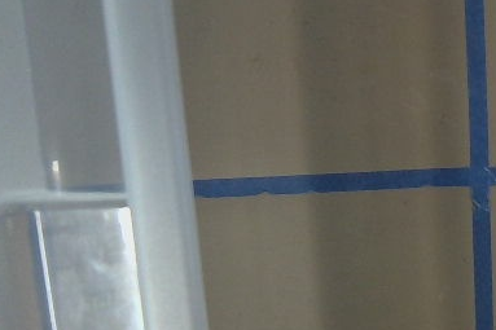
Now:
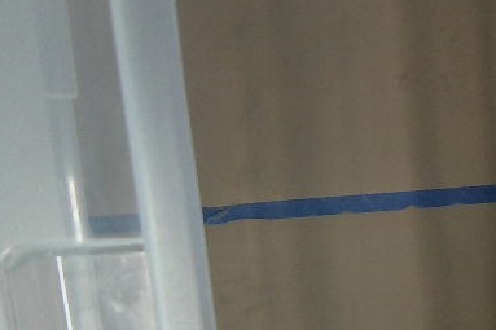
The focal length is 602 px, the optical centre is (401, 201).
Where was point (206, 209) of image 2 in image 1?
hidden
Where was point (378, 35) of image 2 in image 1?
[229, 16]
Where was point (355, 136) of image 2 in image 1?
[206, 119]
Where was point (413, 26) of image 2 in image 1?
[265, 8]
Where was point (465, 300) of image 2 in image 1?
[320, 290]
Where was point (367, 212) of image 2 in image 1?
[219, 198]
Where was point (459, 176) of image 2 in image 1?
[313, 164]
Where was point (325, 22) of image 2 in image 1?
[175, 1]
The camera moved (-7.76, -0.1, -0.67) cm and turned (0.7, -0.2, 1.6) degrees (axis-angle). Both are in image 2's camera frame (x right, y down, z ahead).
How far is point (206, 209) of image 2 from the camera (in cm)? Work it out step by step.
In image 1: hidden, so can't triangulate
Depth ≈ 33.0 cm
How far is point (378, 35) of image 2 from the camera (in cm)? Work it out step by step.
In image 1: (229, 16)
Lens distortion: small
Without the rotation = (229, 16) rotated by (-0.7, 0.2, -1.6) degrees = (227, 29)
Parallax in x = 227 - 378 = -151 px
Pixels from centre = 227 - 401 = -174 px
Depth = (focal length × move right - pixels from centre × move ahead) / parallax = (602 × (-7.76) - (-174) × (-0.67)) / (-151) = (-4671.52 - 116.58) / (-151) = -4788.1 / (-151) = 31.7 cm
